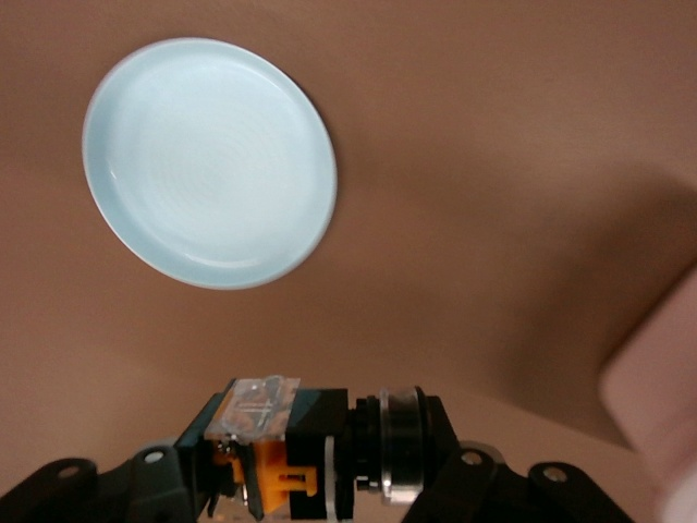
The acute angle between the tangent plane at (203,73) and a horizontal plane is 12°.
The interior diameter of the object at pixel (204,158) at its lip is 18 cm.
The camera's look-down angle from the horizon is 66°.
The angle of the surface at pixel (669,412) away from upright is 10°.
